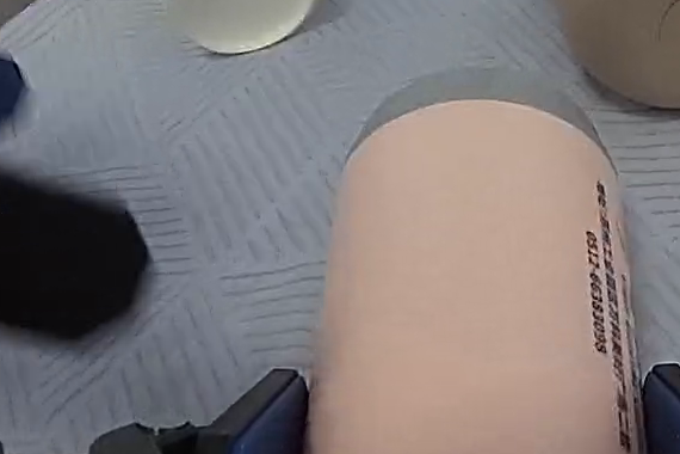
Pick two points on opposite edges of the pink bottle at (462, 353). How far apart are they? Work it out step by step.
Physical size ≈ 4.8 cm
Edges: (316, 353), (634, 353)
Size in pixels = 634 - 316 = 318 px
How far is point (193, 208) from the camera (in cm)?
25.2
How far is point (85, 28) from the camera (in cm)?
33.4
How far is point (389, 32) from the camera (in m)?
0.306
